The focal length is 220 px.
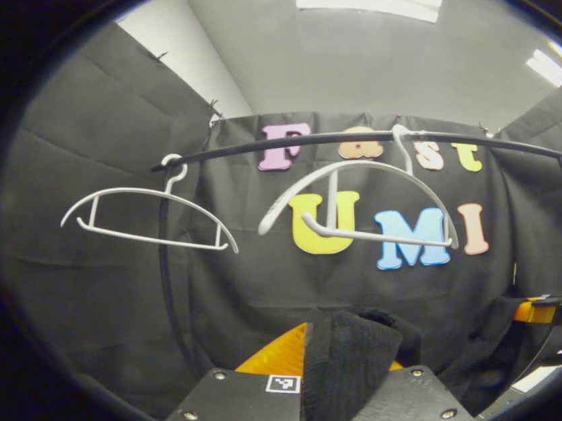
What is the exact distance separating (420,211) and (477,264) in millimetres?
399

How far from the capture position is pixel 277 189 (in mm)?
1121

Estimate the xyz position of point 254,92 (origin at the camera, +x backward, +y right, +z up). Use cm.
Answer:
(-257.8, -44.0, 187.5)

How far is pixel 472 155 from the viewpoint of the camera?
2.623 feet

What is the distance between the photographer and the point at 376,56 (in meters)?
1.55

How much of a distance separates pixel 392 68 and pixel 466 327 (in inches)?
105.38

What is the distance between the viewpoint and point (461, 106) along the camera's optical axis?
1640mm

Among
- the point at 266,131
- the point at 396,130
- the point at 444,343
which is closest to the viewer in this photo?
the point at 396,130

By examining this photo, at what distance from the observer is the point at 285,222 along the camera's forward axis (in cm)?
99.1

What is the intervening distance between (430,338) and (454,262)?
0.39m

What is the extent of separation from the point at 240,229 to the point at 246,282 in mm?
303

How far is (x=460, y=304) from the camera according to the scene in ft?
1.88

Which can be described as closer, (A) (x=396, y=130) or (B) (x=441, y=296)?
(A) (x=396, y=130)

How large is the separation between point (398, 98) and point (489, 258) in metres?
2.40

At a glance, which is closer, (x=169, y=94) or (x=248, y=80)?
(x=169, y=94)

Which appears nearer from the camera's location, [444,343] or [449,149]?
[444,343]

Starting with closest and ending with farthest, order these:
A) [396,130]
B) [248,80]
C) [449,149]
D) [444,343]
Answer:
[396,130]
[444,343]
[449,149]
[248,80]

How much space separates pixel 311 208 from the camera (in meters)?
1.02

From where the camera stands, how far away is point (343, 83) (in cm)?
211.0

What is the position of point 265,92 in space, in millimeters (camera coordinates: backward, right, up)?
(-2550, -285, 1852)

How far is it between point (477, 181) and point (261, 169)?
120.9 centimetres

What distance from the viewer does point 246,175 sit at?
4.042ft

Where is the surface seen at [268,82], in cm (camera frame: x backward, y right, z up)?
(-235.8, -23.9, 190.1)
